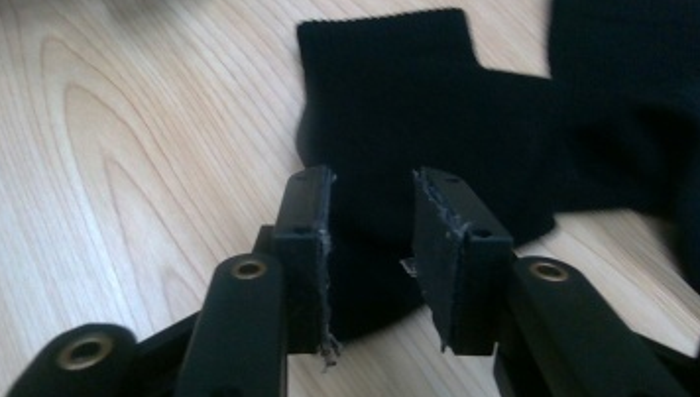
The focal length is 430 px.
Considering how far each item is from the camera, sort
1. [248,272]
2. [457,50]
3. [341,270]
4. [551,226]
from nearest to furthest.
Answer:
[248,272]
[341,270]
[551,226]
[457,50]

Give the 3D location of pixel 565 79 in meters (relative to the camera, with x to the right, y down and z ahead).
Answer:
(0.091, -0.051, 0.184)

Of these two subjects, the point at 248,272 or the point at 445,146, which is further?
the point at 445,146

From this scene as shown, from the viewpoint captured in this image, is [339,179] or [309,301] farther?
[339,179]

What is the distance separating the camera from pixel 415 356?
5.41 inches

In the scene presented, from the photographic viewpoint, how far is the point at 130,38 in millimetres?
174

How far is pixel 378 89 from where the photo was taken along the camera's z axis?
0.556ft

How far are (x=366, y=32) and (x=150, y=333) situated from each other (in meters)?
0.14

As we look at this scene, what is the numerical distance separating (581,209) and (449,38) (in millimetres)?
86

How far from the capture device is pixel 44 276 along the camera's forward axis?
0.444 feet

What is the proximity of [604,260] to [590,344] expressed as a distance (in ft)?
0.38

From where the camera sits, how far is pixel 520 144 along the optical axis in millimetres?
161

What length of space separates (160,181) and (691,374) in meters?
0.15

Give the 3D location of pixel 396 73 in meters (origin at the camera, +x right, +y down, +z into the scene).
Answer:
(0.019, -0.051, 0.172)

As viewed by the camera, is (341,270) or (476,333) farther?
(341,270)

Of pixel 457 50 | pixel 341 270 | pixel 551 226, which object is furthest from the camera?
pixel 457 50

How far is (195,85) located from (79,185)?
5.7cm

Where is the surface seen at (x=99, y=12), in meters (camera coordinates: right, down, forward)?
(-0.109, -0.081, 0.177)

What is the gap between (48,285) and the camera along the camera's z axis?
0.441 ft

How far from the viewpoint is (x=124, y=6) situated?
180 mm

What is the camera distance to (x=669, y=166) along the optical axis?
0.507 feet

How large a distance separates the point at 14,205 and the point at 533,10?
229 mm

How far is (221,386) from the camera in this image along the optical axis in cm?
4.9
